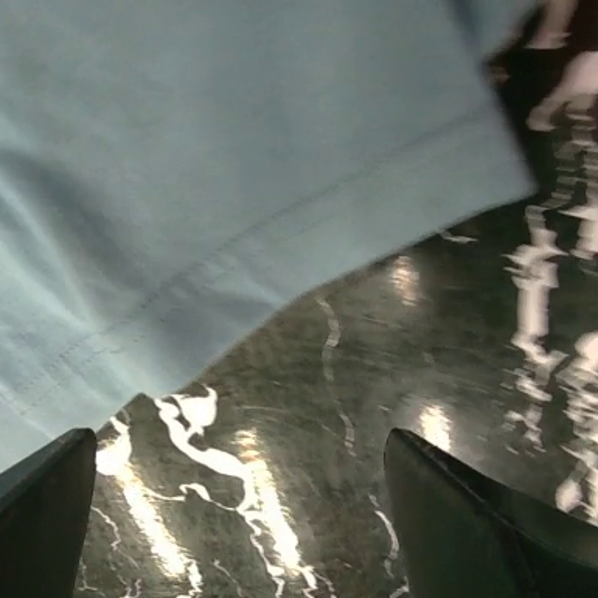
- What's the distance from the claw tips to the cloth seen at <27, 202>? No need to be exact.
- The distance from the fingertips to the cloth is 4 inches.
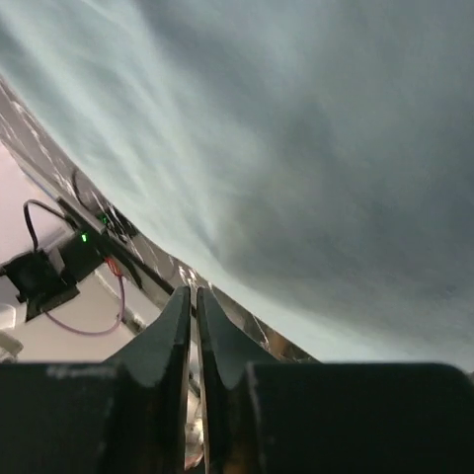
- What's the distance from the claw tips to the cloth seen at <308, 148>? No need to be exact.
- The distance from the fingertips to the cloth seen at <308, 148> is 3 inches.
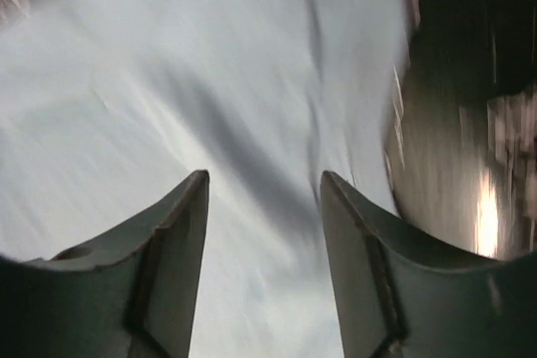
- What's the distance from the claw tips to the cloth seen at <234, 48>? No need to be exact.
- The distance from the fingertips to the cloth is 6 inches.
